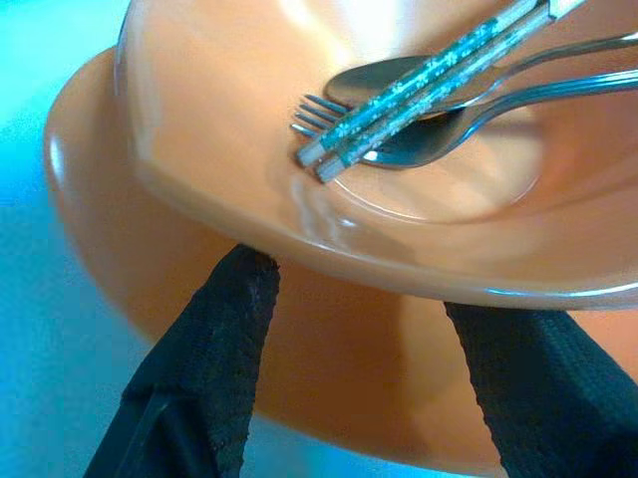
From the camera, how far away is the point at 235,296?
0.245ft

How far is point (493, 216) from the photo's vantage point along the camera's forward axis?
121 millimetres

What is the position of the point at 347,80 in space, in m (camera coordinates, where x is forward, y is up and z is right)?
(0.150, 0.061, 0.009)

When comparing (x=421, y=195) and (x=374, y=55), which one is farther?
(x=374, y=55)

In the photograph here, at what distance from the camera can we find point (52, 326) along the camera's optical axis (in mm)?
122

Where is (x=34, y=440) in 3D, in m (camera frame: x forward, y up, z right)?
(0.108, -0.053, -0.078)

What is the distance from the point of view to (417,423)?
0.287 feet

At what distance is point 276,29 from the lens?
0.144m

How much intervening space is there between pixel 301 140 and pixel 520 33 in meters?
0.071

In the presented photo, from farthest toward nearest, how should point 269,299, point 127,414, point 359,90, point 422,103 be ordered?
point 359,90 → point 422,103 → point 269,299 → point 127,414

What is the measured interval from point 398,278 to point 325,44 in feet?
0.425

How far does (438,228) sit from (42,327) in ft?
0.404

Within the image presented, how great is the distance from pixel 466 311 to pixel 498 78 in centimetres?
8.2

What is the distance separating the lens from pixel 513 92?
0.396 feet

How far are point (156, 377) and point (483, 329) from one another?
0.056 m

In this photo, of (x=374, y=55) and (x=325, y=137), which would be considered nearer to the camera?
(x=325, y=137)

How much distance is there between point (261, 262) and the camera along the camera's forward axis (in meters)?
0.083

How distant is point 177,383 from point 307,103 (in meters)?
0.111

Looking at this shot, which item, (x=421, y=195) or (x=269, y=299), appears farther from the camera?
(x=421, y=195)

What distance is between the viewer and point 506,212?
4.78 inches

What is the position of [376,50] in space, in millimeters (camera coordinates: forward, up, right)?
(159, 77, 21)

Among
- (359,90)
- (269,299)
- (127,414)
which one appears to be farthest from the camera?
(359,90)

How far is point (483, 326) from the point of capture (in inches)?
2.87
